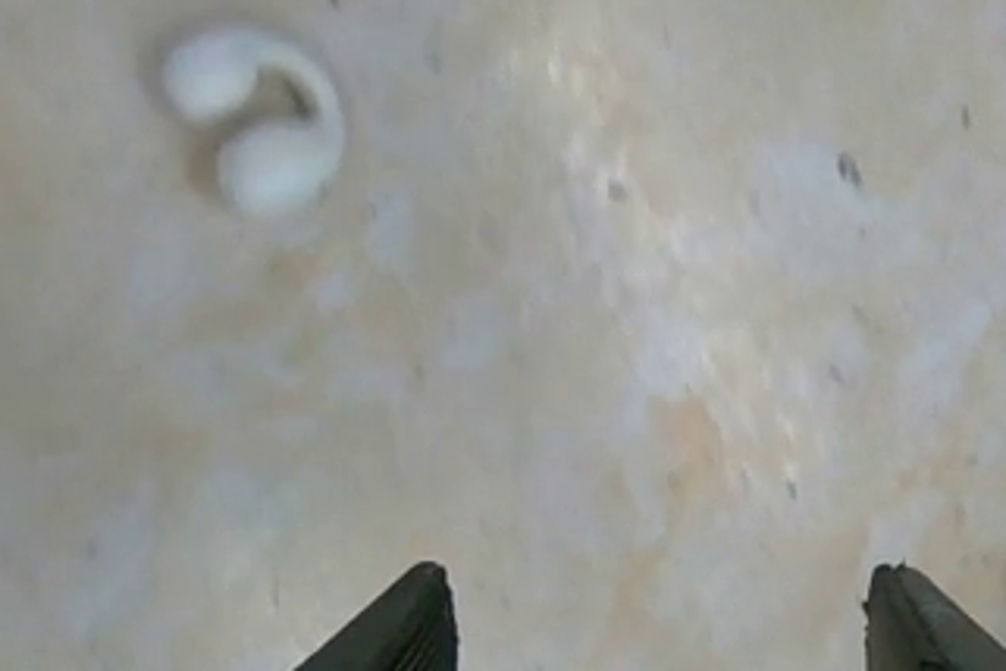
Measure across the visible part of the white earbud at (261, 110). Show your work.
Actual size ≈ 2.9 cm
Endpoints: (213, 29), (315, 198)
Size in pixels = √((315 - 213)² + (198 - 29)²) = 197 px
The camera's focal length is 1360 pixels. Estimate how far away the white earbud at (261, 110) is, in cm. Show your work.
Distance = focal length × actual size / size in pixels = 1360 × 2.9 / 197 = 20.0 cm
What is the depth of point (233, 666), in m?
0.222
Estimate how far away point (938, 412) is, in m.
0.262
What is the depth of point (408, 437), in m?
0.225
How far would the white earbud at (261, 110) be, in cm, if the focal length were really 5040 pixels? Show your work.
Distance = focal length × actual size / size in pixels = 5040 × 2.9 / 197 = 74.2 cm
